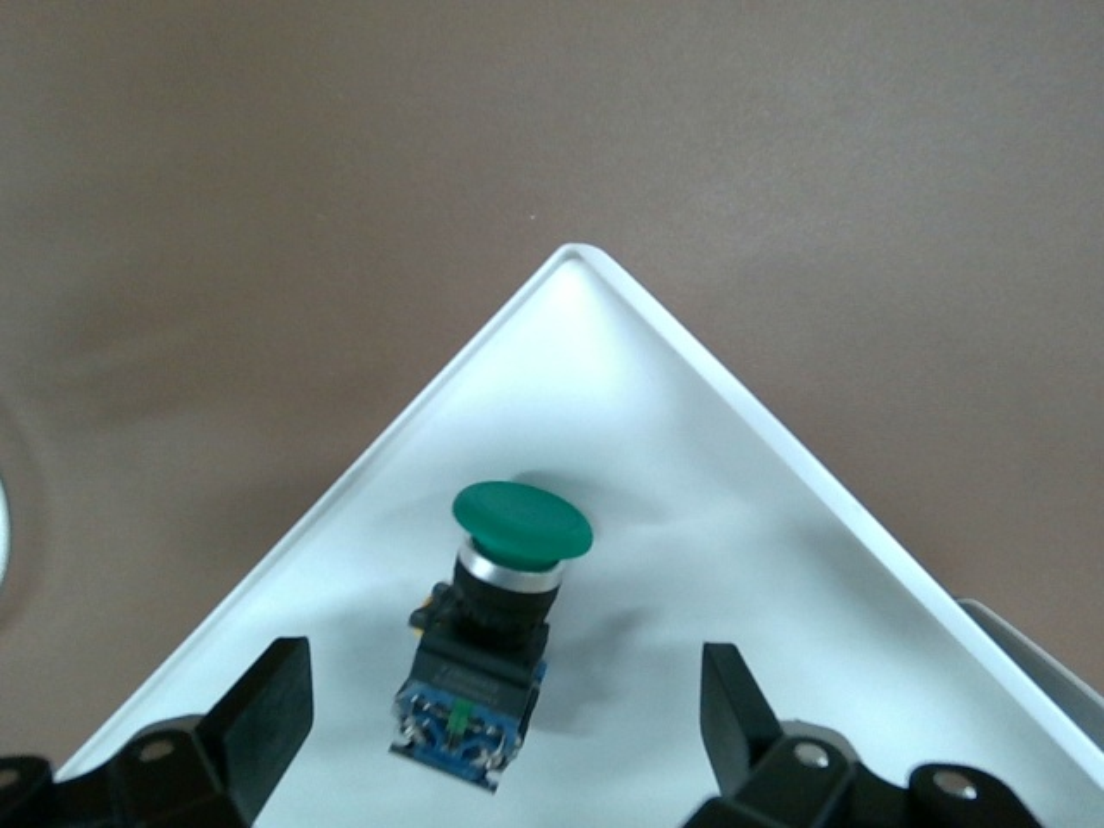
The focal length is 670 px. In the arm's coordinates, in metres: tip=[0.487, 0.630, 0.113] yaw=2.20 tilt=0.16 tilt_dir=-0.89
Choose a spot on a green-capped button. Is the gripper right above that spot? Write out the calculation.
Green-capped button: pixel (492, 640)
Going straight down, the gripper lands at: (533, 612)
Error right in the picture ≈ -0.012 m
Error up in the picture ≈ -0.010 m
Picture right, in the arm's axes = (cos(yaw), sin(yaw)) = (cos(2.20), sin(2.20)) = (-0.589, 0.808)
Picture up, in the arm's axes = (-sin(yaw), cos(yaw)) = (-0.808, -0.589)
Move = error right · picture right + error up · picture up = -0.012 · (-0.589, 0.808) + (-0.010) · (-0.808, -0.589) = (0.015, -0.004) m
Goal = tip + move = (0.487, 0.630) + (0.015, -0.004) = (0.502, 0.626) m
Length of the move = √(0.015² + (-0.004)²) = 0.016 m
Lined up (within 0.02 m)? 0.016 < 0.02, so yes
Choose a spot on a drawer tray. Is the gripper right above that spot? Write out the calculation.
Drawer tray: pixel (725, 501)
Going straight down, the gripper lands at: (533, 612)
Error right in the picture ≈ 0.057 m
Error up in the picture ≈ 0.024 m
Picture right, in the arm's axes = (cos(yaw), sin(yaw)) = (cos(2.20), sin(2.20)) = (-0.589, 0.808)
Picture up, in the arm's axes = (-sin(yaw), cos(yaw)) = (-0.808, -0.589)
Move = error right · picture right + error up · picture up = 0.057 · (-0.589, 0.808) + 0.024 · (-0.808, -0.589) = (-0.053, 0.032) m
Goal = tip + move = (0.487, 0.630) + (-0.053, 0.032) = (0.434, 0.662) m
Length of the move = √((-0.053)² + 0.032²) = 0.062 m
Lined up (within 0.02 m)? 0.062 ≥ 0.02, so no
